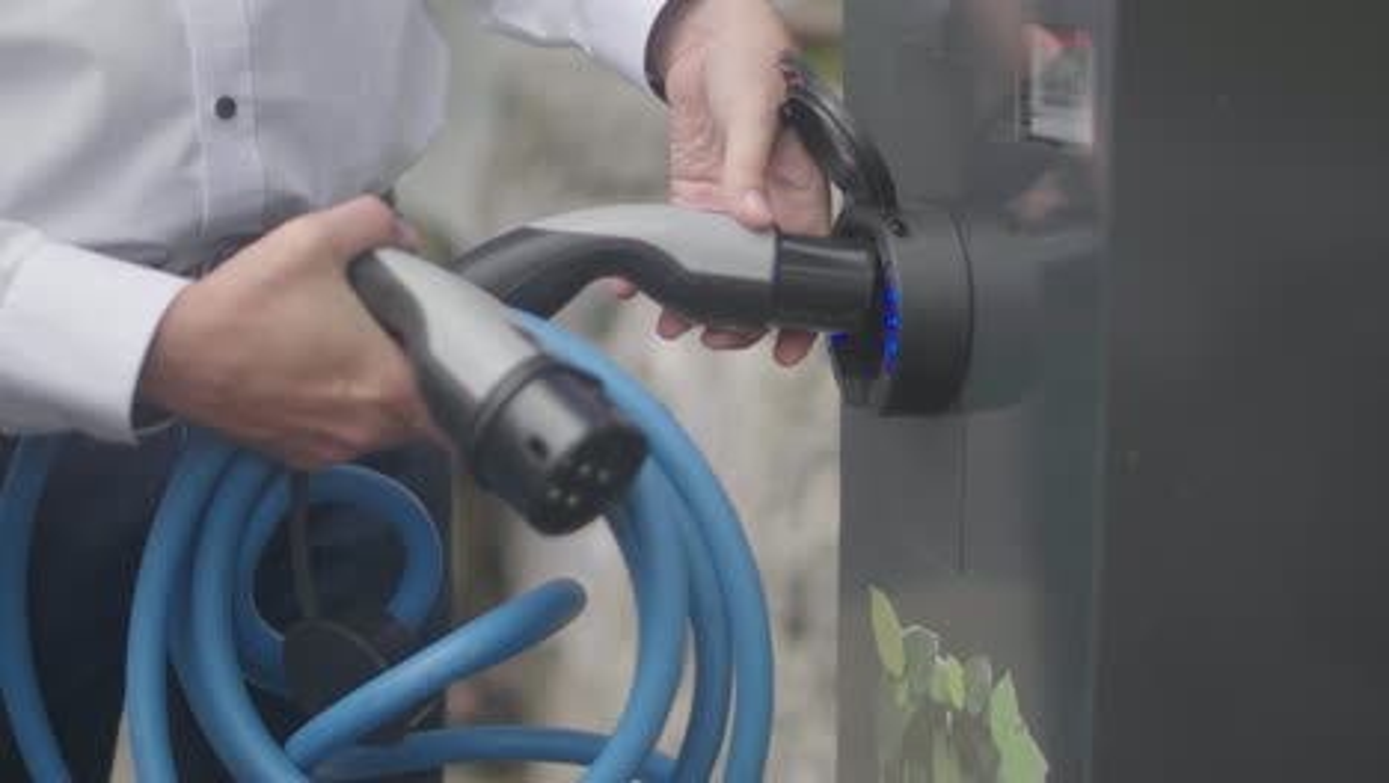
Prompt: Estimate how far from the lens the white label sticker is. Answer in a sentence.
Response: The camera sees the white label sticker at a depth of 1.49 m.

Prompt: What's the biggest dimension of the white label sticker? Answer in a sentence.
Response: The actual length of the white label sticker is close to 0.05 m.

Prompt: At what distance from the camera does the charging plug handle @ (681, 268) appear? Answer in a sentence.
Response: The range from the camera to the charging plug handle @ (681, 268) is 1.54 m.

